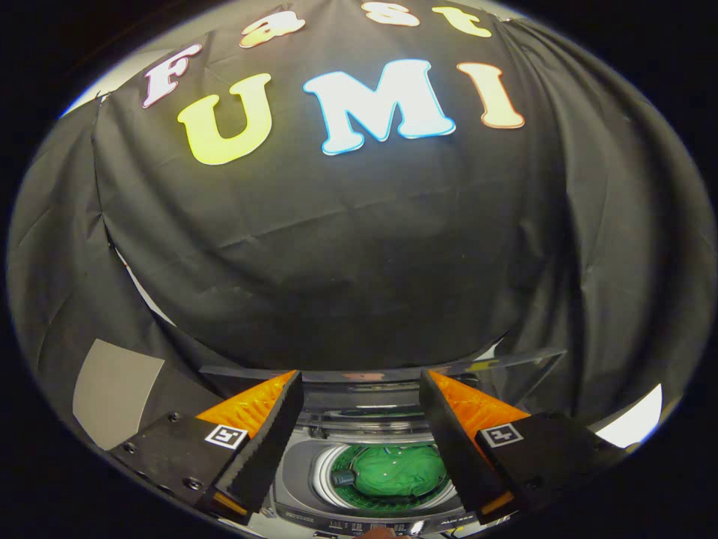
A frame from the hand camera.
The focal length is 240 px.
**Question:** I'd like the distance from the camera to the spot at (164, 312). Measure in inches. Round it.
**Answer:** 30 in.

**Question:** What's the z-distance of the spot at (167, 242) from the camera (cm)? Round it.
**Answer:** Estimated at 67 cm.

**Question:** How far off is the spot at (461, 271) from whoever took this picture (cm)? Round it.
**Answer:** 77 cm from the camera.

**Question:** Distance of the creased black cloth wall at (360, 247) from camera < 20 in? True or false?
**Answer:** false

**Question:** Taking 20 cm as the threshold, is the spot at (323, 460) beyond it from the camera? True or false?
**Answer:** true

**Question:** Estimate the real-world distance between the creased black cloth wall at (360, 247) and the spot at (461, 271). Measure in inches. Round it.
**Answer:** About 14 in apart.

